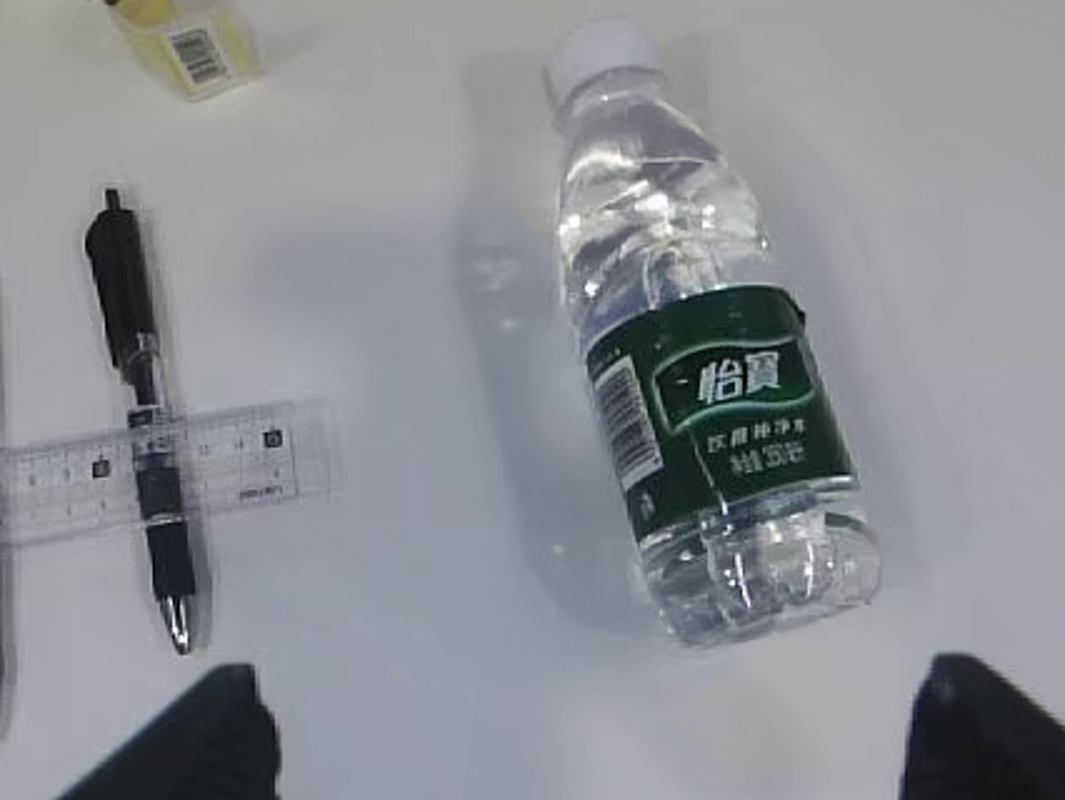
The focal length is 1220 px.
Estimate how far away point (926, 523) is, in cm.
34.9
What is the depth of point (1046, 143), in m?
0.38
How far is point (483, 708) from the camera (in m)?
0.34
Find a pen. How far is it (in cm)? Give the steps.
Pixel: (113, 236)
Opposite edges: (105, 200), (192, 641)
Span in pixels = sqrt((192 - 105)^2 + (641 - 200)^2) = 449 px
Real span ≈ 13.9 cm
Distance from the camera = focal length * real span / span in pixels = 1220 * 13.9 / 449 = 37.8 cm
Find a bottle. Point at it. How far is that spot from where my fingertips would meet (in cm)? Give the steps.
Where the fingertips would meet: pixel (580, 696), depth ≈ 12.1 cm
Bottle: pixel (733, 471), depth ≈ 29.6 cm
Forward = object depth - fingertip depth = 29.6 - 12.1 = 17.5 cm
Right of the fingertips ≈ 3.5 cm
Down from the fingertips ≈ -1.8 cm
Total distance = sqrt(forward^2 + right^2 + down^2) = sqrt(17.5^2 + 3.5^2 + (-1.8)^2) = 17.9 cm
